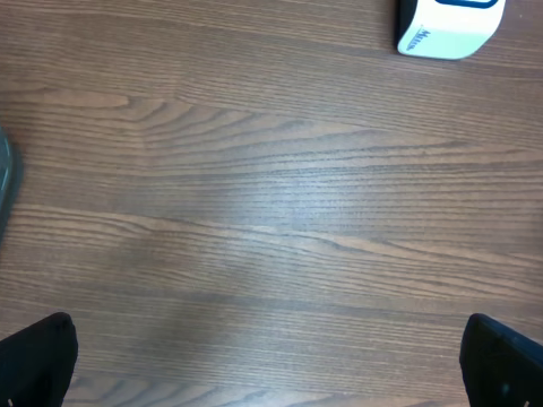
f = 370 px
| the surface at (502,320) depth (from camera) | 0.40 m |
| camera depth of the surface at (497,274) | 0.41 m |
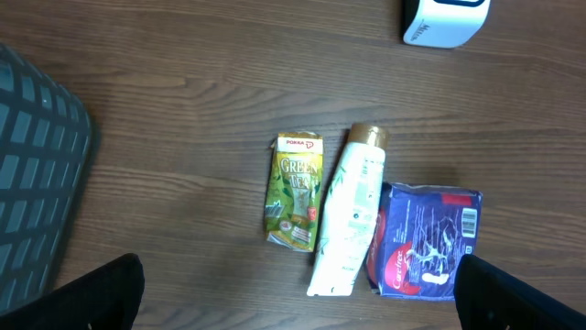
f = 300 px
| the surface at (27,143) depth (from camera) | 0.23 m |
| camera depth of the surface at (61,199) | 0.30 m |
